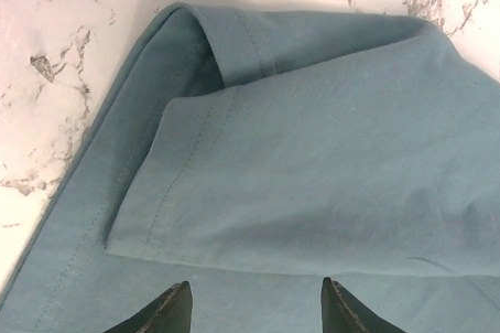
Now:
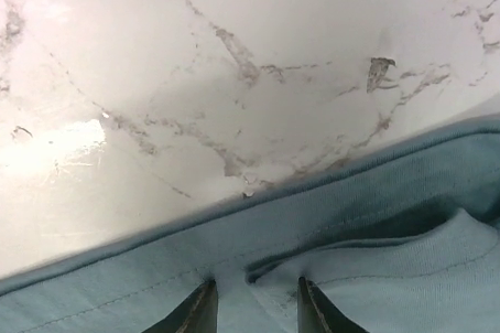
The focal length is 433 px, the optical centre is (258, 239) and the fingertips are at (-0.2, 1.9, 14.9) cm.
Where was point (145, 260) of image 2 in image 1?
[31, 281]
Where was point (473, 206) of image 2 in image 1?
[204, 89]
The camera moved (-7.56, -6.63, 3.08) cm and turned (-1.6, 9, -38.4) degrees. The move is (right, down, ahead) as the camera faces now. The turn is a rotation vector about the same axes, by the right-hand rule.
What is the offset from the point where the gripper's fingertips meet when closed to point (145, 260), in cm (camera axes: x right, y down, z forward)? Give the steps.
Match in image 1: (31, 281)
Lens distortion: small
Without the rotation = (31, 281) rotated by (1.6, -9, 38.4) degrees = (-30, 84)
Shift in y = 84 − 260 = -176 px
Pixels from centre = 84 − 239 = -155 px
Depth = (focal length × move down − pixels from centre × move ahead) / shift = (433 × (-6.63) − (-155) × 3.08) / (-176) = (-2870.79 − (-477.4)) / (-176) = -2393.39 / (-176) = 13.6 cm
Right of the camera = (x − centre x) × depth / focal length = (145 − 258) × 13.6 / 433 = -3.5 cm
Down from the camera = (y − centre y) × depth / focal length = (260 − 239) × 13.6 / 433 = 0.7 cm
From the fingertips = (right, down, depth) − fingertips = (-3.5, 0.7, 13.6) − (-0.2, 1.9, 14.9) = (-3.3, -1.2, -1.3) cm
Between the fingers? no
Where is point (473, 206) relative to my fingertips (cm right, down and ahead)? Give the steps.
Match in image 1: (204, 89)
Lens distortion: small
Without the rotation = (204, 89) rotated by (1.6, -9, 38.4) degrees = (250, 51)
Shift in x = 250 − 473 = -223 px
Pixels from centre = 250 − 258 = -8 px
Depth = (focal length × move right − pixels from centre × move ahead) / shift = (433 × (-7.56) − (-8) × 3.08) / (-223) = (-3273.48 − (-24.64)) / (-223) = -3248.84 / (-223) = 14.6 cm
Right of the camera = (x − centre x) × depth / focal length = (473 − 258) × 14.6 / 433 = 7.2 cm
Down from the camera = (y − centre y) × depth / focal length = (206 − 239) × 14.6 / 433 = -1.1 cm
From the fingertips = (right, down, depth) − fingertips = (7.2, -1.1, 14.6) − (-0.2, 1.9, 14.9) = (7.4, -3.0, -0.3) cm
Between the fingers? no
